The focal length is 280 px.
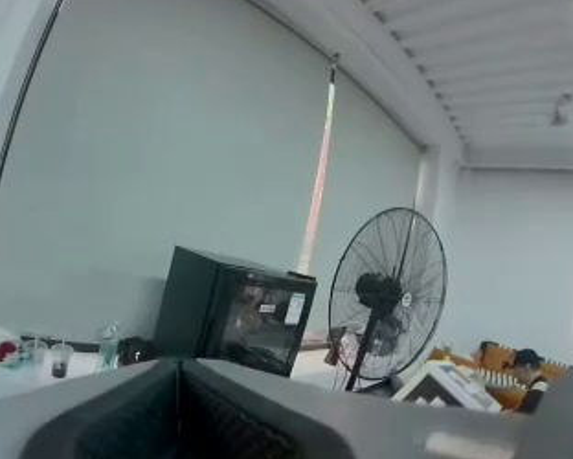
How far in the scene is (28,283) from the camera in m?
0.79

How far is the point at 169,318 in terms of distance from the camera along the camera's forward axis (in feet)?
3.09

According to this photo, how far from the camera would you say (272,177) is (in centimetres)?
167.9

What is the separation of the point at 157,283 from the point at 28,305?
0.61 metres

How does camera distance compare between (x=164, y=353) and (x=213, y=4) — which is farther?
(x=213, y=4)

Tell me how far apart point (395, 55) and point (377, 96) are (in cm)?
39.3

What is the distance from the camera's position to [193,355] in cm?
76.3

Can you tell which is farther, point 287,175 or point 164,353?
point 287,175

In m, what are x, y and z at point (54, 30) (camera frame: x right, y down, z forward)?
(-0.910, -0.899, 0.743)

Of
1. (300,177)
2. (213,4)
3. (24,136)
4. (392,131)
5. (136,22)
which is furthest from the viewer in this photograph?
(392,131)

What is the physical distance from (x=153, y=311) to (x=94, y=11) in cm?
150.4

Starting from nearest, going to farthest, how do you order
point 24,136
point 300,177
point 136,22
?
point 24,136 → point 136,22 → point 300,177

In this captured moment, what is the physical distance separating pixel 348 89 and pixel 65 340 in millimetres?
2558

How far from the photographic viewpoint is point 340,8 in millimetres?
1726

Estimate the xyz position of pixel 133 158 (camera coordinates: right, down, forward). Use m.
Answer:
(-0.661, -0.325, 1.077)

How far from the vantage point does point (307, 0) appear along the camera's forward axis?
1.54 metres

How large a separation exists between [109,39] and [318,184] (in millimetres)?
1546

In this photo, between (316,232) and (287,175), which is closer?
(287,175)

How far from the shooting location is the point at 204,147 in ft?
4.38

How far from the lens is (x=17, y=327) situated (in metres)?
0.76

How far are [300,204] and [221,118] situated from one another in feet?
2.51

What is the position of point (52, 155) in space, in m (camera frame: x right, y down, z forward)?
(-0.915, -0.315, 0.822)

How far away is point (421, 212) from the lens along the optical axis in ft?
10.85
